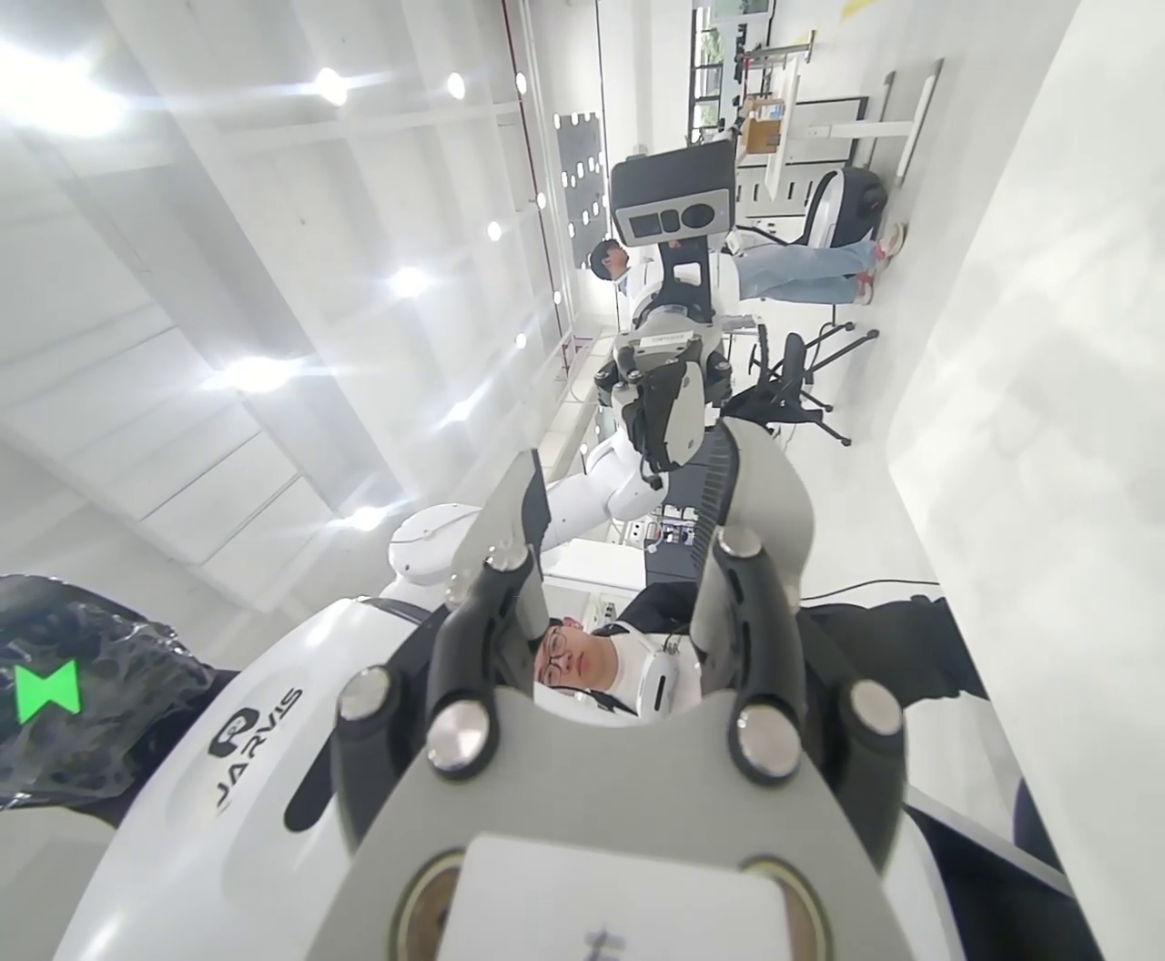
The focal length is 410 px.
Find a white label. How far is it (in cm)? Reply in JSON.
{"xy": [528, 899], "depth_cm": 4.5}
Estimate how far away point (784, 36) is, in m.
4.073
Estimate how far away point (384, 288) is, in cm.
334.1
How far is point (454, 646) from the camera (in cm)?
7.0
